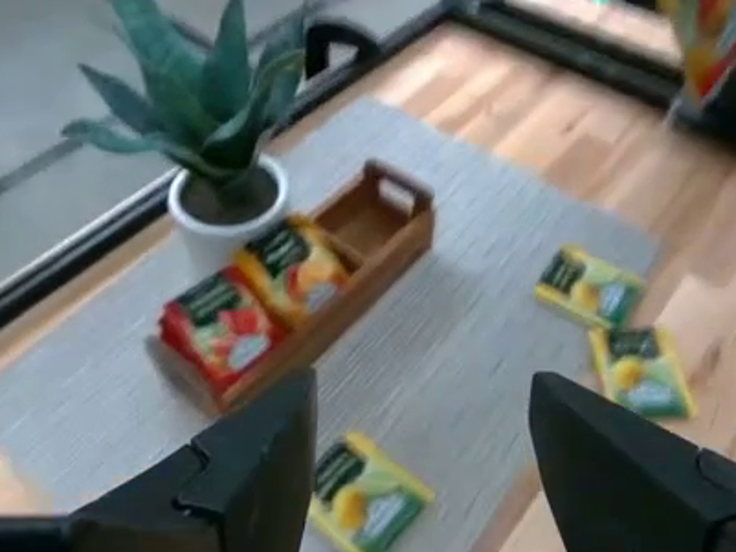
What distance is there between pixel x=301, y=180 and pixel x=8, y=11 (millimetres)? 2651 mm
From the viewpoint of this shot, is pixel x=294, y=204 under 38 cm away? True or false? false
